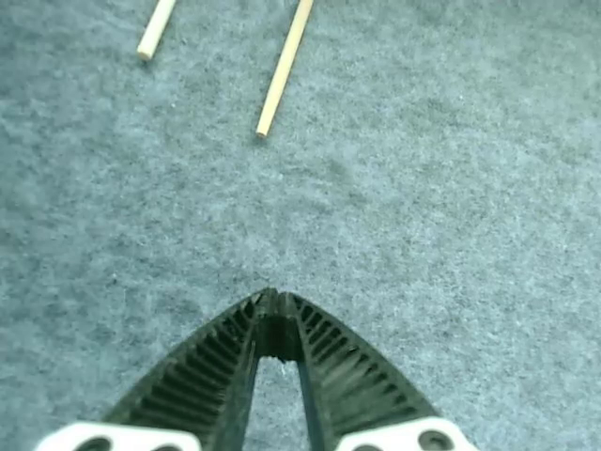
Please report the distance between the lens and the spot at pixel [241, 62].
21.4 cm.
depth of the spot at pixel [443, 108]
22.7 cm.
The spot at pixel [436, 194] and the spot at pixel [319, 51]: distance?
9.6 cm.
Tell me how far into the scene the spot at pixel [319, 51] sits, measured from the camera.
22.4 cm.
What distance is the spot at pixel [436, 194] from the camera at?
21.2 cm.
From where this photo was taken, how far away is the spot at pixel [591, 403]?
19.5 cm.
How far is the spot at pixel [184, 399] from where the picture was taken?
8.4 cm.
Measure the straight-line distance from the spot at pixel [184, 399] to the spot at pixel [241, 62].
17.4 cm.
